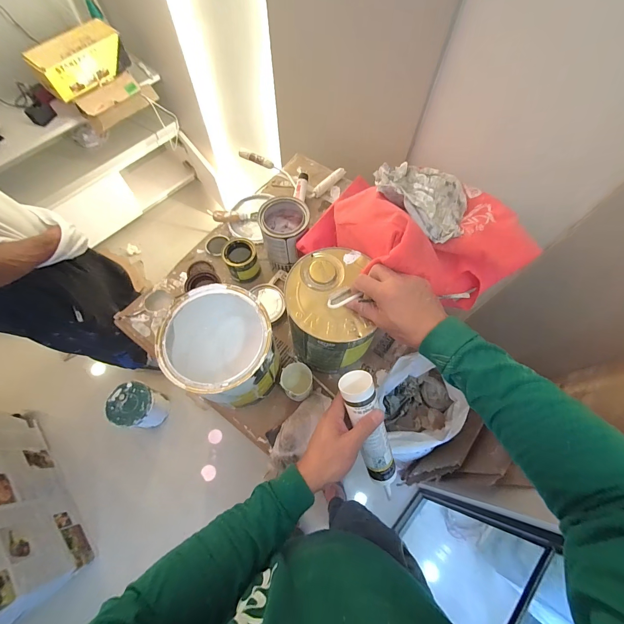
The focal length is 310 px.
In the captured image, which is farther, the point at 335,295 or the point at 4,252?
the point at 4,252

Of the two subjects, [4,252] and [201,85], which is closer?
[4,252]

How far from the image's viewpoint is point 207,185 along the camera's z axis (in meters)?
1.939

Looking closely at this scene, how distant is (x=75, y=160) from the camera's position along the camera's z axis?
1482 mm

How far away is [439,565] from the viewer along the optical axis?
127.9 cm

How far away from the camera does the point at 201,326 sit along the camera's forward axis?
1.872 ft

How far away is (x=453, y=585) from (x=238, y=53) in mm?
2131

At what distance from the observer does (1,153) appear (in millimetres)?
1208

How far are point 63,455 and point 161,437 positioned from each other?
1.283ft

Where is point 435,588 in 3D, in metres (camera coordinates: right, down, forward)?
(0.501, 1.121, 1.248)

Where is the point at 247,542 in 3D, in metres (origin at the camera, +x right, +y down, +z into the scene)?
(-0.076, 0.272, 0.362)

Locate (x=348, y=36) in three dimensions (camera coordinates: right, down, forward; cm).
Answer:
(9.9, -75.2, 84.0)

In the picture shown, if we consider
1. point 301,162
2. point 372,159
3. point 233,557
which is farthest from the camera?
point 372,159

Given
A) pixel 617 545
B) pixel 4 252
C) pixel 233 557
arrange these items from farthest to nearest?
pixel 4 252, pixel 233 557, pixel 617 545

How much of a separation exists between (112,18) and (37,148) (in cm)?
65.2

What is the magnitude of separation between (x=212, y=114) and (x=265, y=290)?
1.122 m

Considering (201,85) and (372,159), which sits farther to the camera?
(201,85)

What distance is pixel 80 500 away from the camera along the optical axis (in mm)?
1262

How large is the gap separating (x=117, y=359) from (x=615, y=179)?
1457mm

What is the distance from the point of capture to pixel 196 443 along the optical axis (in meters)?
1.448

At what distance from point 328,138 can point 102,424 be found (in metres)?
1.557

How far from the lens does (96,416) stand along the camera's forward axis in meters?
1.434

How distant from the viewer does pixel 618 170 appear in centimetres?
54.9
